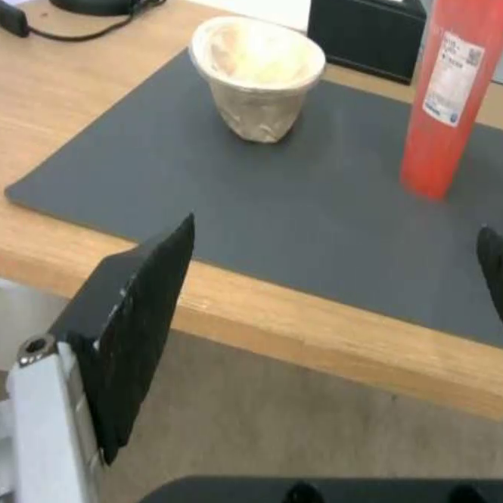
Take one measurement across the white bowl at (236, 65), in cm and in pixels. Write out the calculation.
Real size: about 12.4 cm
Opposite edges: (191, 40), (302, 103)
Size in pixels = sqrt((302 - 191)^2 + (103 - 40)^2) = 128 px
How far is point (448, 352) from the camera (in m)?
0.27
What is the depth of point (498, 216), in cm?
40.1
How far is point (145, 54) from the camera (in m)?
0.52
